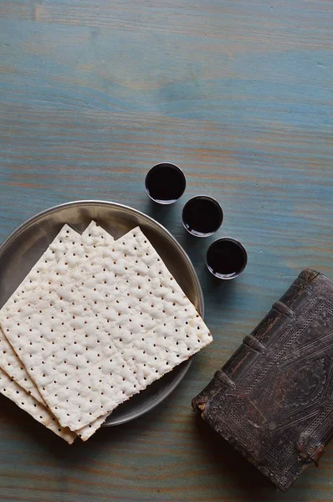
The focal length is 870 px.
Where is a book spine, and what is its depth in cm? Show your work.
Position in the image: (255, 342)
Edges: (198, 409), (314, 270)
Size in the image = sqrt((314 - 198)**2 + (409 - 270)**2) = 181 px
True size ~ 19.0 cm
Distance from the camera = focal length * true size / size in the image = 870 * 19.0 / 181 = 91.3 cm
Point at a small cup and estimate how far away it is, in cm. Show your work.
Position in the image: (226, 258)
Edges: (222, 279), (231, 238)
Size in the image = sqrt((231 - 222)**2 + (279 - 238)**2) = 42 px
True size ~ 4.5 cm
Distance from the camera = focal length * true size / size in the image = 870 * 4.5 / 42 = 93.2 cm
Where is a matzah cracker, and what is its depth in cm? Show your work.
Position in the image: (142, 306)
Edges: (104, 248), (177, 363)
Size in the image = sqrt((177 - 104)**2 + (363 - 248)**2) = 136 px
True size ~ 14.6 cm
Distance from the camera = focal length * true size / size in the image = 870 * 14.6 / 136 = 93.4 cm
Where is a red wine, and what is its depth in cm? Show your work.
Position in the image: (165, 183)
Edges: (157, 202), (173, 164)
Size in the image = sqrt((173 - 157)**2 + (202 - 164)**2) = 41 px
True size ~ 4.4 cm
Distance from the camera = focal length * true size / size in the image = 870 * 4.4 / 41 = 93.4 cm
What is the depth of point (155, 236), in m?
0.95
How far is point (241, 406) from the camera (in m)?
0.90
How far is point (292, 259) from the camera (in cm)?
96.9
